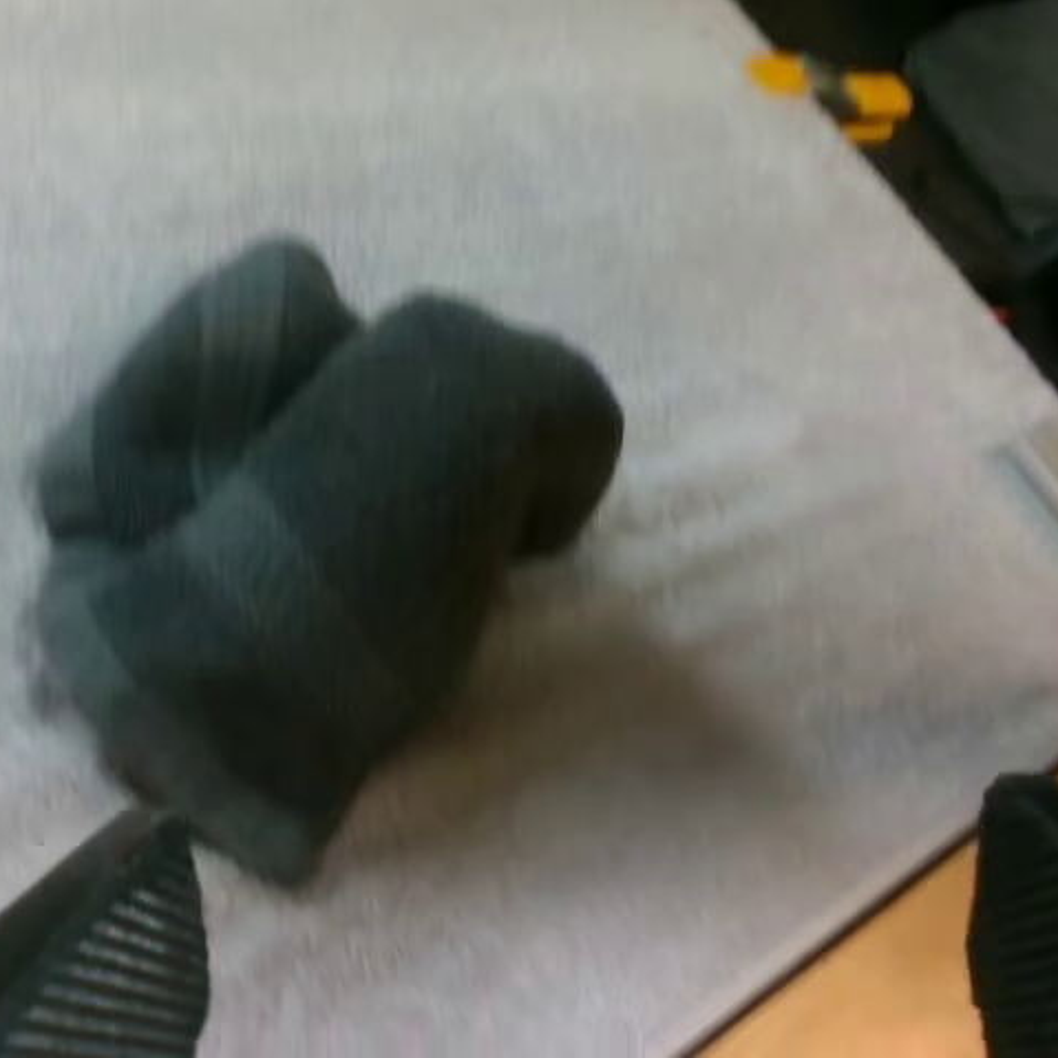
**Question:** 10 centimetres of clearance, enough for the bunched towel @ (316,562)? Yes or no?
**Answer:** No.

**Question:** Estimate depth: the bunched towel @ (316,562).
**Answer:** 34.8 centimetres.

